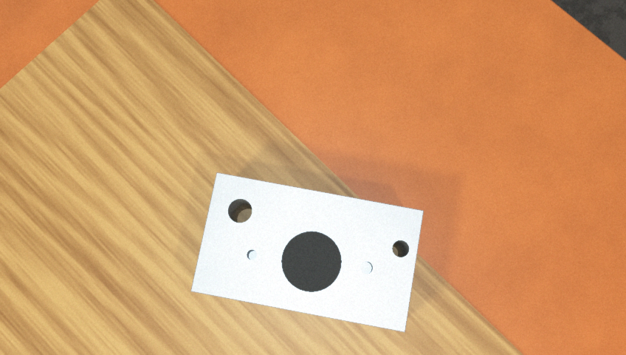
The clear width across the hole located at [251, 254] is 0.6 centimeters.
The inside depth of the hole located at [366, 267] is 0.8 centimeters.
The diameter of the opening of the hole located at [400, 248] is 1.0 centimeters.
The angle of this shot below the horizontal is 80°.
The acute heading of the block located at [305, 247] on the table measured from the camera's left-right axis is 11°.
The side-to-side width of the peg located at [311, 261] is 3.4 centimeters.
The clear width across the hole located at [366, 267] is 0.7 centimeters.
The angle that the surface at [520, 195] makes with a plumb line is 90°.
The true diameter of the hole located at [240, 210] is 1.4 centimeters.
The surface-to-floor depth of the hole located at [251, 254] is 1.2 centimeters.
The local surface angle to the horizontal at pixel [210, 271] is 0°.
